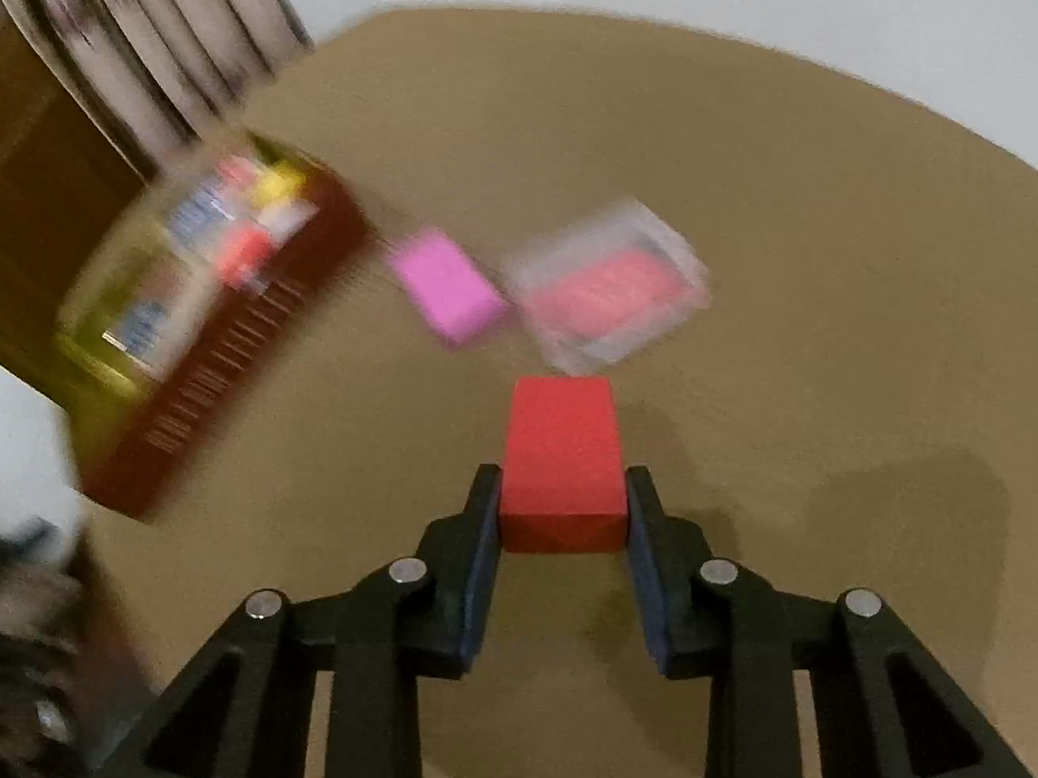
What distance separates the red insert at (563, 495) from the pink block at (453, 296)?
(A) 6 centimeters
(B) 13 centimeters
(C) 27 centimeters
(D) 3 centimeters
B
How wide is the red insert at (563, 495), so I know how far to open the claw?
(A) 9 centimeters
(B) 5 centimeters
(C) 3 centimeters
C
